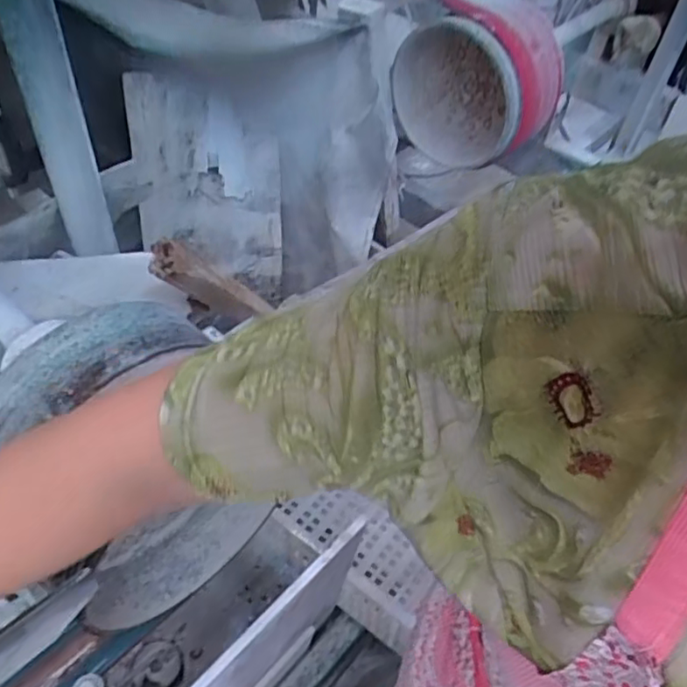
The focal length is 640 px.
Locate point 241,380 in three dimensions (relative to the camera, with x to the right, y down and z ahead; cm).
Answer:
(-4.3, 1.6, 27.3)

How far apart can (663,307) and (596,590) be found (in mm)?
111

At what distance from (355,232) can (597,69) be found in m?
0.88

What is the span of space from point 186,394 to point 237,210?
116.3cm

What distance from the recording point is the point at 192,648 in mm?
1116

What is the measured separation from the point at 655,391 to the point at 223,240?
4.259ft

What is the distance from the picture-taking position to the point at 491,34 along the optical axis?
1.12 metres

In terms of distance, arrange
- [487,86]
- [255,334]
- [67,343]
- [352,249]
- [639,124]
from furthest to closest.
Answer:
[639,124]
[352,249]
[487,86]
[67,343]
[255,334]

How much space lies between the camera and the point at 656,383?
0.658 feet

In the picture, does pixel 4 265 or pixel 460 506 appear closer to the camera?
pixel 460 506

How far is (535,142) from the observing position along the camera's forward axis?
4.614 ft

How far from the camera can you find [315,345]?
0.830ft

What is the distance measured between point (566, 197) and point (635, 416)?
3.02 inches

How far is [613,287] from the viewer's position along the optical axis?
19.2cm

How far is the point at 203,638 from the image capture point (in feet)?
3.70

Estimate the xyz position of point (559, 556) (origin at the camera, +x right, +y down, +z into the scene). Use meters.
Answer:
(0.090, 0.089, 0.264)

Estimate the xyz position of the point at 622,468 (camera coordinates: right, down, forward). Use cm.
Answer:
(9.8, 4.4, 22.1)

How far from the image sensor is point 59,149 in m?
0.87

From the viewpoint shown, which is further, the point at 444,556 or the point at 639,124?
the point at 639,124

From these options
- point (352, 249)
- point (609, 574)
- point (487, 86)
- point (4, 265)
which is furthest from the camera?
point (352, 249)

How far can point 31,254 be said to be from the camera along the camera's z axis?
3.226 ft

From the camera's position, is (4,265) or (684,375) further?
(4,265)

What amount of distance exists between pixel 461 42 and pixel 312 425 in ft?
4.02
